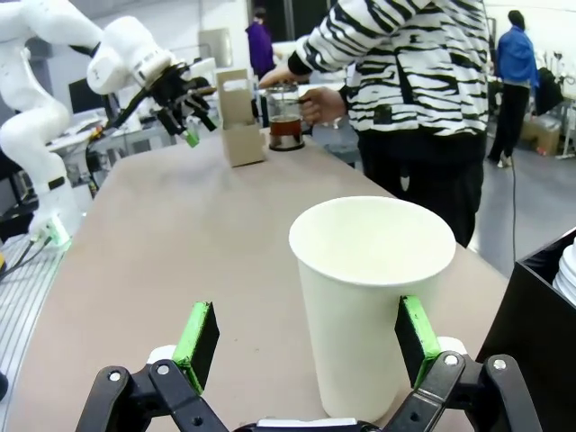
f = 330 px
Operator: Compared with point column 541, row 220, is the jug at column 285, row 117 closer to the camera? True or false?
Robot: true
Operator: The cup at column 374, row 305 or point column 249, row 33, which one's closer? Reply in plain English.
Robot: Pretty sure it's the cup at column 374, row 305.
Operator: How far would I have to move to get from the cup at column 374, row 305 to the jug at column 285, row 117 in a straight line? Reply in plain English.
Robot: Roughly 763 mm.
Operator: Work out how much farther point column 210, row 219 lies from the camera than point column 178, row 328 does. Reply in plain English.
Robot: Estimated 219 mm.
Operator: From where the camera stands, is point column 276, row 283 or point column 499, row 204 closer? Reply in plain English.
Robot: Point column 276, row 283.
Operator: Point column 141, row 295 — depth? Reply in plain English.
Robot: Somewhere near 387 mm.
